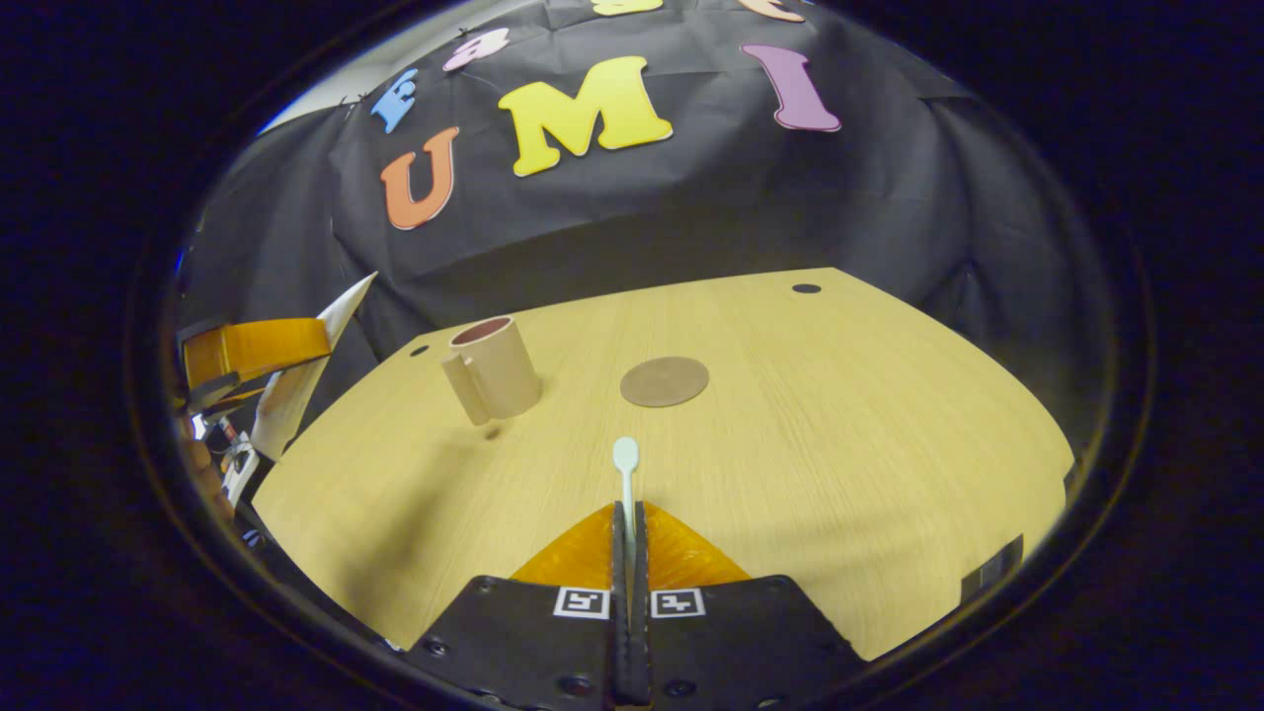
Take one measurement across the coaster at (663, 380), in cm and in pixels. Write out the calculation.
Actual span: about 8.8 cm
Opposite edges: (621, 385), (708, 378)
Apparent span = sqrt((708 - 621)^2 + (385 - 378)^2) = 87 px
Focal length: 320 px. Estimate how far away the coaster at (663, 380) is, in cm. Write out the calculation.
Distance = focal length * actual span / apparent span = 320 * 8.8 / 87 = 32.4 cm
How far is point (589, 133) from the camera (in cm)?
48.1
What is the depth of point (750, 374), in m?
0.29
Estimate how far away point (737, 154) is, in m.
0.45
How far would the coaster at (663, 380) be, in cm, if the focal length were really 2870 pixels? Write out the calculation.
Distance = focal length * actual span / apparent span = 2870 * 8.8 / 87 = 290.3 cm
